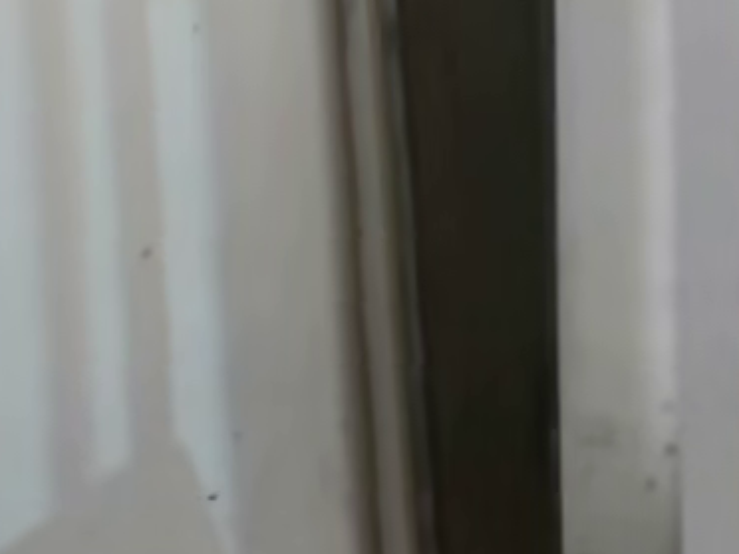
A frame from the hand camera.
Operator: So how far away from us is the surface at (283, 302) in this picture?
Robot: Approx. 17.4 cm
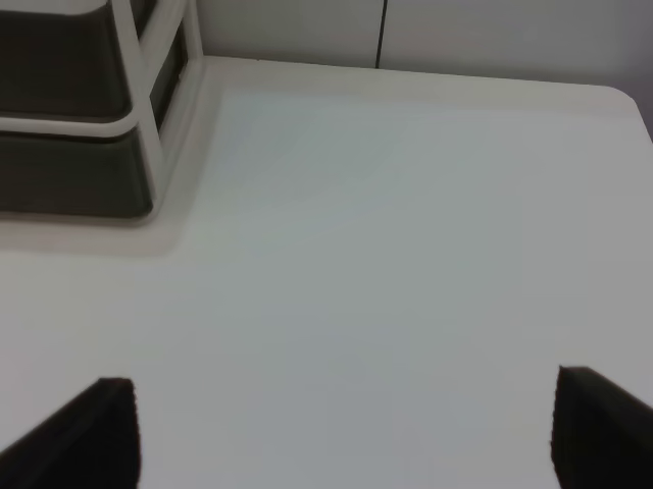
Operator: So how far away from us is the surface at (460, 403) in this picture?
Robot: Approx. 41.4 cm
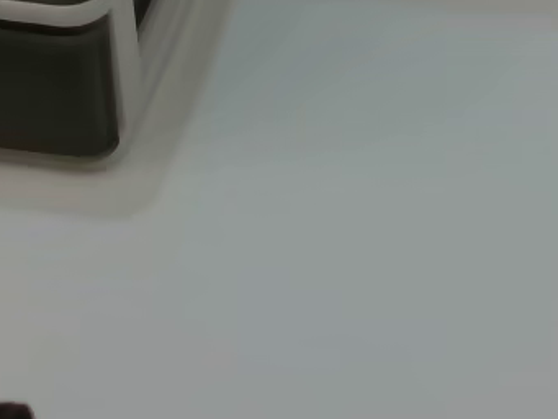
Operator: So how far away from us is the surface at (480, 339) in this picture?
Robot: Approx. 45.2 cm
